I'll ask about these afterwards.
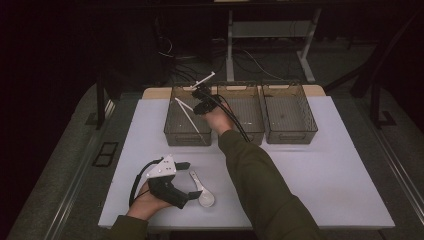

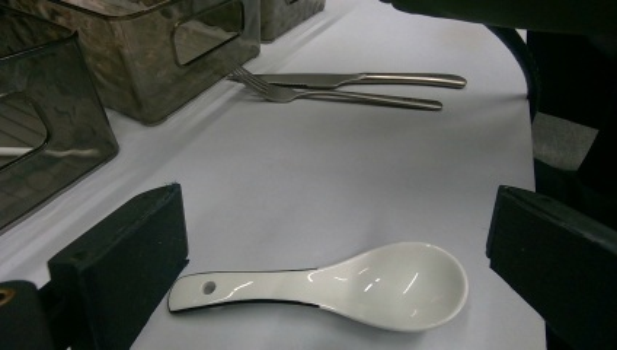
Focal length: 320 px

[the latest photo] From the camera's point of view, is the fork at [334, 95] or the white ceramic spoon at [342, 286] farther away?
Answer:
The fork.
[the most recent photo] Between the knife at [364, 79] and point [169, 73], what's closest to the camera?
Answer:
Point [169, 73].
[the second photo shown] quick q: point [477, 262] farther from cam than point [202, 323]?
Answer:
Yes.
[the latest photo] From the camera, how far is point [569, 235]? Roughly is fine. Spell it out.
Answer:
Six centimetres.
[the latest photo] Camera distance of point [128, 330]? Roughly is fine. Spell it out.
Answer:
Seven centimetres.
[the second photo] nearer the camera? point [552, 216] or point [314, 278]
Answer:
Point [552, 216].
